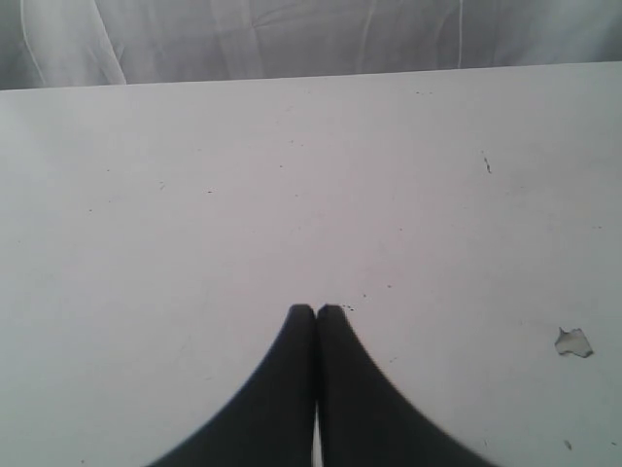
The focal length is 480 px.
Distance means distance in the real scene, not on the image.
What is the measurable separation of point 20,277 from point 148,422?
0.192 metres

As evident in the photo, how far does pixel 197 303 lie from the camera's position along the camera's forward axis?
0.350m

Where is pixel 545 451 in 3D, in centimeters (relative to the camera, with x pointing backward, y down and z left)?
(-24.7, 12.3, -12.1)

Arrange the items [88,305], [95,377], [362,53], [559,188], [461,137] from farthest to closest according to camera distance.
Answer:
[362,53] > [461,137] > [559,188] > [88,305] > [95,377]

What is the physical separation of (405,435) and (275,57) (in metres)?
0.706

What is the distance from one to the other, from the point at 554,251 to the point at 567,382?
0.118 metres

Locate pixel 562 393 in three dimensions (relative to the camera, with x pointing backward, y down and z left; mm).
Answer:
(-273, 102, -142)

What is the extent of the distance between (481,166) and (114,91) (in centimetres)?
53.0

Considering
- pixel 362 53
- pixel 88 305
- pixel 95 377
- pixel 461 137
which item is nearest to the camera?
pixel 95 377

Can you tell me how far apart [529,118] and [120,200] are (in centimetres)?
44.9

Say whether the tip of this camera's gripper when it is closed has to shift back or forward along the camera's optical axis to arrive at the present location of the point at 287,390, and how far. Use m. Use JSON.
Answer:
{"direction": "back", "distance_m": 0.041}

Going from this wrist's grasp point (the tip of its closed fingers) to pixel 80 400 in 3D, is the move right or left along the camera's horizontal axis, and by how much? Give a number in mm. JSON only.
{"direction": "left", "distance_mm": 141}

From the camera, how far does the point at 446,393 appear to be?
0.910ft

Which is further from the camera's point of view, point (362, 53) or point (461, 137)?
point (362, 53)

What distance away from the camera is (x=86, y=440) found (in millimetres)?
272

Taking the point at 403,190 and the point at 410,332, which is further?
the point at 403,190

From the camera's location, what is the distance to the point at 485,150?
0.495m

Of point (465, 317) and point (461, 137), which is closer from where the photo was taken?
point (465, 317)

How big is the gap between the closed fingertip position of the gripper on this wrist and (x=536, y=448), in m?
0.196

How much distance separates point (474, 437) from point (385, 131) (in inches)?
14.04

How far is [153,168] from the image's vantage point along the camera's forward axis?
516 mm

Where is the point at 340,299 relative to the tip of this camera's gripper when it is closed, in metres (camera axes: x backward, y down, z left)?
(-0.222, 0.030, -0.021)

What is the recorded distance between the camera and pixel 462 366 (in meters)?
0.291

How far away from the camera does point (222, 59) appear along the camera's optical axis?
728mm

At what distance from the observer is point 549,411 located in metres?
0.265

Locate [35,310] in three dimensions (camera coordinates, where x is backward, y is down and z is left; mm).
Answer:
(-358, 73, 203)

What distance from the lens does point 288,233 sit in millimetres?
408
